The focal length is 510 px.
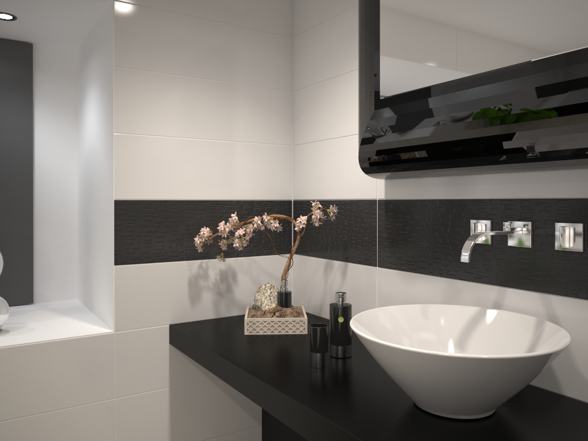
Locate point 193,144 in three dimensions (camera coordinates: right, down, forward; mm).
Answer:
(-460, -272, 2336)

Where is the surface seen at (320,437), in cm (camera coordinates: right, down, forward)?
(7, 60, 130)

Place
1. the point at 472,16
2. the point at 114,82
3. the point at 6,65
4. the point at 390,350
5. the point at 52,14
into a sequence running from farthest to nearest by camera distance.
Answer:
1. the point at 6,65
2. the point at 52,14
3. the point at 114,82
4. the point at 472,16
5. the point at 390,350

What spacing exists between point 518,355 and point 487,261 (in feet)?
1.91

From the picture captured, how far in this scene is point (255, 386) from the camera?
62.7 inches

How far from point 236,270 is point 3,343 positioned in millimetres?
1003

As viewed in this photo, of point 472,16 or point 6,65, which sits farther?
point 6,65

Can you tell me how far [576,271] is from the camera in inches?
55.4

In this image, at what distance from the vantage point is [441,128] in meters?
1.51

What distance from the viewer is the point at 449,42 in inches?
57.1

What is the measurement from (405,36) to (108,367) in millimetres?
1740

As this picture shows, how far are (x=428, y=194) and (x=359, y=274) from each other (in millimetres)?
511

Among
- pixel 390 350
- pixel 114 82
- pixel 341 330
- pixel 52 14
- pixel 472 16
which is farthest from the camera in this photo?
pixel 52 14

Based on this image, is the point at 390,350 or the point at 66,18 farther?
the point at 66,18

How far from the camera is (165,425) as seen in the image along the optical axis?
2.27m

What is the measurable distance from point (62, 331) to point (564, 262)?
75.7 inches

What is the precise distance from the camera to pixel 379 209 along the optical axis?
81.8 inches

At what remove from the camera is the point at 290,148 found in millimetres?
2623

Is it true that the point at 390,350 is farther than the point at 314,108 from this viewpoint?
No

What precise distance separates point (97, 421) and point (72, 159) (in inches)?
56.1

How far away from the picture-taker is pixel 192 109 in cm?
233

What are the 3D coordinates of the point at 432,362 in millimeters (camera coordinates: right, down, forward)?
(310, 356, 1143)

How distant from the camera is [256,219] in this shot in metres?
2.20
